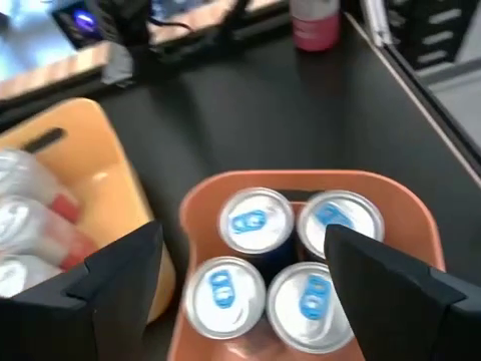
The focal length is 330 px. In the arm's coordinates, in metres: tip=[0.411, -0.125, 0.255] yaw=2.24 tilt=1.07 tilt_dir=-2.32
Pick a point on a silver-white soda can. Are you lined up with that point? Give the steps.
Silver-white soda can: pixel (24, 230)
Where the gripper would land if lowered vertically: (282, 327)
Error right in the image ≈ -0.230 m
Error up in the image ≈ 0.108 m
Image right, in the arm's axes = (cos(yaw), sin(yaw)) = (cos(2.24), sin(2.24)) = (-0.620, 0.784)
Image up, in the arm's axes = (-sin(yaw), cos(yaw)) = (-0.784, -0.620)
Move = error right * image right + error up * image up = -0.230 * (-0.620, 0.784) + 0.108 * (-0.784, -0.620) = (0.058, -0.247) m
Target = tip + move = (0.411, -0.125) + (0.058, -0.247) = (0.469, -0.372) m
Length of the move = sqrt(0.058^2 + (-0.247)^2) = 0.254 m
Lined up (within 0.02 m)? 0.254 >= 0.02, so no
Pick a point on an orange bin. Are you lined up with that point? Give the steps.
Orange bin: pixel (411, 236)
Where the gripper would land if lowered vertically: (282, 327)
Error right in the image ≈ 0.099 m
Error up in the image ≈ 0.065 m
Image right, in the arm's axes = (cos(yaw), sin(yaw)) = (cos(2.24), sin(2.24)) = (-0.620, 0.784)
Image up, in the arm's axes = (-sin(yaw), cos(yaw)) = (-0.784, -0.620)
Move = error right * image right + error up * image up = 0.099 * (-0.620, 0.784) + 0.065 * (-0.784, -0.620) = (-0.112, 0.037) m
Target = tip + move = (0.411, -0.125) + (-0.112, 0.037) = (0.299, -0.088) m
Length of the move = sqrt((-0.112)^2 + 0.037^2) = 0.118 m
Lined up (within 0.02 m)? 0.118 >= 0.02, so no
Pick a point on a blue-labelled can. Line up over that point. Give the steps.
Blue-labelled can: pixel (256, 216)
Where the gripper would land if lowered vertically: (282, 327)
Error right in the image ≈ -0.007 m
Error up in the image ≈ 0.075 m
Image right, in the arm's axes = (cos(yaw), sin(yaw)) = (cos(2.24), sin(2.24)) = (-0.620, 0.784)
Image up, in the arm's axes = (-sin(yaw), cos(yaw)) = (-0.784, -0.620)
Move = error right * image right + error up * image up = -0.007 * (-0.620, 0.784) + 0.075 * (-0.784, -0.620) = (-0.054, -0.052) m
Target = tip + move = (0.411, -0.125) + (-0.054, -0.052) = (0.357, -0.177) m
Length of the move = sqrt((-0.054)^2 + (-0.052)^2) = 0.075 m
Lined up before the move (within 0.02 m)? 0.075 >= 0.02, so no
